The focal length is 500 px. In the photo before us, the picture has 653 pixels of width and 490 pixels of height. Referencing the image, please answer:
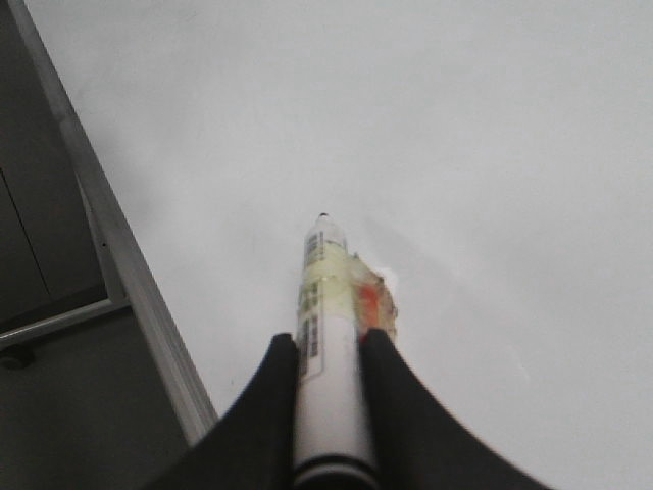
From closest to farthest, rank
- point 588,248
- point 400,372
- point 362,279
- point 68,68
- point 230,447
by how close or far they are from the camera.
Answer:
point 230,447 → point 400,372 → point 362,279 → point 588,248 → point 68,68

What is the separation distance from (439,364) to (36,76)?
486mm

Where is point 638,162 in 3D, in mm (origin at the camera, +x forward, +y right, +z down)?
(187, 114, -26)

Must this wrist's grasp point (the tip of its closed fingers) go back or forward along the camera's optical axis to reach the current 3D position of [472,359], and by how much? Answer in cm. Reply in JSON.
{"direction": "forward", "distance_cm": 8.0}

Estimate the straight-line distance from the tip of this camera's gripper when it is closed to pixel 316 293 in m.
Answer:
0.019

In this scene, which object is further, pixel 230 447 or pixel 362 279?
pixel 362 279

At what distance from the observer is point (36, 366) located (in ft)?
4.062

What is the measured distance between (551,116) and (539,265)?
0.209 feet

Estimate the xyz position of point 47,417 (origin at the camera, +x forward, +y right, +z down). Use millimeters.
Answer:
(1156, -650, 419)

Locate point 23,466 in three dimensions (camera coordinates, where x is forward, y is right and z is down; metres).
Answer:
(1.068, -0.652, 0.493)

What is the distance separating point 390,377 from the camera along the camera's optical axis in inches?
3.58

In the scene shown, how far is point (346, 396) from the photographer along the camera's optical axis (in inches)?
3.26

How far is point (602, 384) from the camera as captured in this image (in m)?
0.172

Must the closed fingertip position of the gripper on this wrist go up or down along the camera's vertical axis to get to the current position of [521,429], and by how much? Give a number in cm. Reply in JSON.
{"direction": "down", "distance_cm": 3.8}

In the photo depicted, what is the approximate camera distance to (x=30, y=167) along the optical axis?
3.102ft

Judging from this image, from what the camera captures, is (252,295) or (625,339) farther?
(252,295)

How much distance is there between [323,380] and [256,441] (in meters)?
0.018

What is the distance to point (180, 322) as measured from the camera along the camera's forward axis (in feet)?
0.939

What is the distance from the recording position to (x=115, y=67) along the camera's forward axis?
420 millimetres

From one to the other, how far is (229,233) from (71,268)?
1070 millimetres

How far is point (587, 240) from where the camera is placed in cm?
18.8

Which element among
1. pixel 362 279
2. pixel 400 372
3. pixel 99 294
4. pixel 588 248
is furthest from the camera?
pixel 99 294

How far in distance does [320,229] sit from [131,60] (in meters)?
0.333

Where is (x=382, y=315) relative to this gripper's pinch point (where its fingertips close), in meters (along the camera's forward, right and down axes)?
(0.002, 0.012, -0.012)

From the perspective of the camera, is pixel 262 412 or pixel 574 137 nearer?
pixel 262 412

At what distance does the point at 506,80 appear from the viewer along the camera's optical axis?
0.226 m
